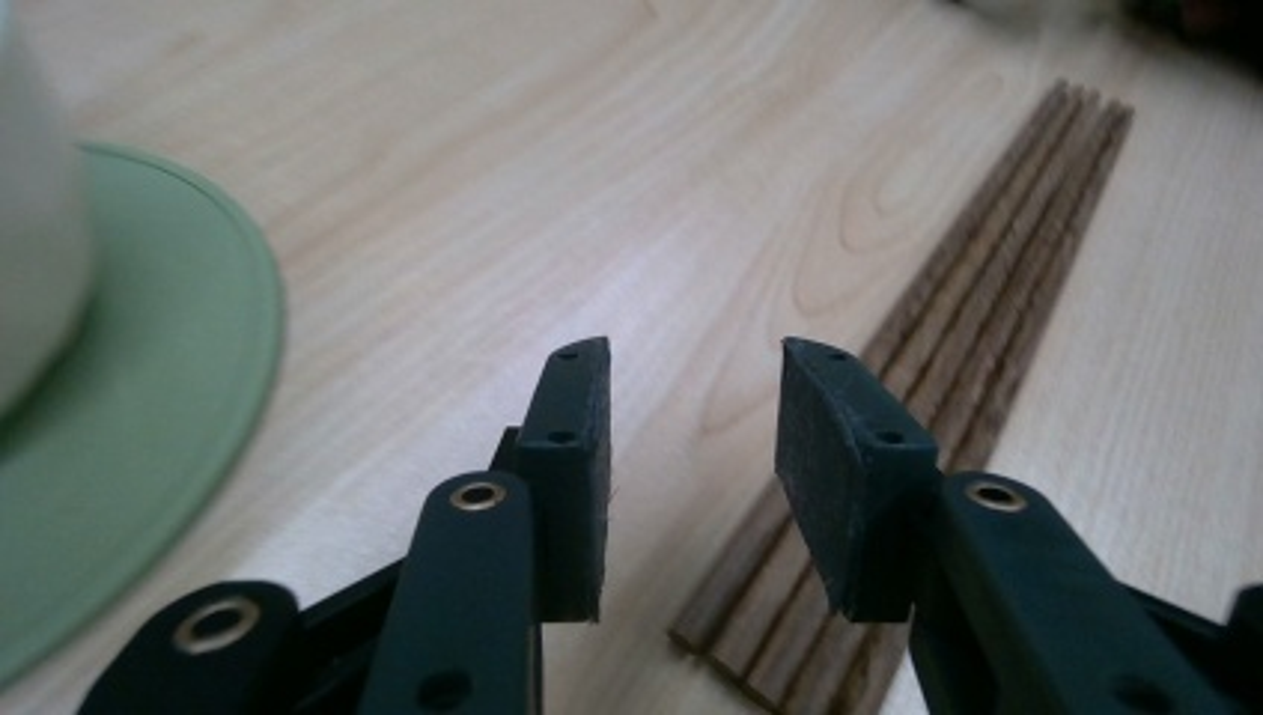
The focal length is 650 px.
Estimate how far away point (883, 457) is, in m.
0.072
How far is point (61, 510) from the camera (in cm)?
12.1
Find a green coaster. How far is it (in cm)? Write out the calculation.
Pixel: (123, 436)
Edge pixels: (25, 405), (231, 466)
Size in the image = √((231 − 25)² + (466 − 405)²) = 215 px
Real size ≈ 4.6 cm
Depth = focal length × real size / size in the image = 650 × 4.6 / 215 = 13.9 cm
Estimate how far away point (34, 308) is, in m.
0.112
